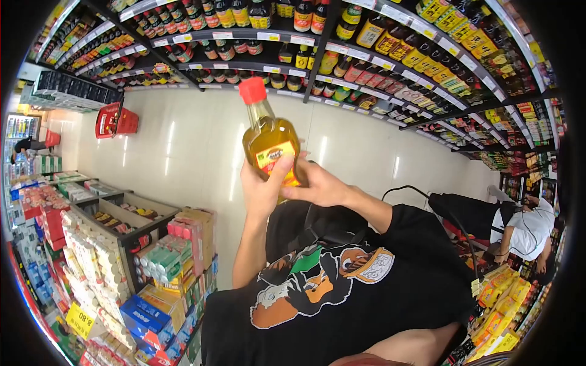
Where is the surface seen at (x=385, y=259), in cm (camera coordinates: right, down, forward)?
(15.4, 12.7, 24.0)

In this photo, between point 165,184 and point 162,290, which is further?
point 165,184

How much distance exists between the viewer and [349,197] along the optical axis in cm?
33.7

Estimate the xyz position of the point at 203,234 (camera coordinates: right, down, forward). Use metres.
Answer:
(-0.553, 0.379, 1.128)

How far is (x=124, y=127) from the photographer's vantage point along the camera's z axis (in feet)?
3.58

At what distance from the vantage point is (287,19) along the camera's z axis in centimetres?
55.4

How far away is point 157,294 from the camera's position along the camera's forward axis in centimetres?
73.0

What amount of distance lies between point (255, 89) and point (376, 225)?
0.35m

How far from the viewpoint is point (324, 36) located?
52.4 cm

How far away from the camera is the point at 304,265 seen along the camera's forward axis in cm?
33.8

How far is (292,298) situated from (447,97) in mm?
1051

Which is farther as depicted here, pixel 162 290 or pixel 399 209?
pixel 162 290

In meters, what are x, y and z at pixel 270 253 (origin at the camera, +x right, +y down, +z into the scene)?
(-0.045, 0.217, 0.505)

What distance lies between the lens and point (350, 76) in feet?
2.69

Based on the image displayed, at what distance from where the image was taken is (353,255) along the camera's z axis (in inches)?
12.26

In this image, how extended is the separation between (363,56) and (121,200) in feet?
6.40

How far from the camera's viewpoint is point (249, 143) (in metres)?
0.24

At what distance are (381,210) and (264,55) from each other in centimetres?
94.7

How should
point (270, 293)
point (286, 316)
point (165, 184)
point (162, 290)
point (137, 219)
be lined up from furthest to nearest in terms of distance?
1. point (165, 184)
2. point (137, 219)
3. point (162, 290)
4. point (270, 293)
5. point (286, 316)

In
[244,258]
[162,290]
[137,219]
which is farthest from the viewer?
[137,219]

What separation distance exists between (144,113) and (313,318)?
194.6 cm

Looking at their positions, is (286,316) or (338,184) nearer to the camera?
(286,316)

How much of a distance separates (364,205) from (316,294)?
0.19 meters
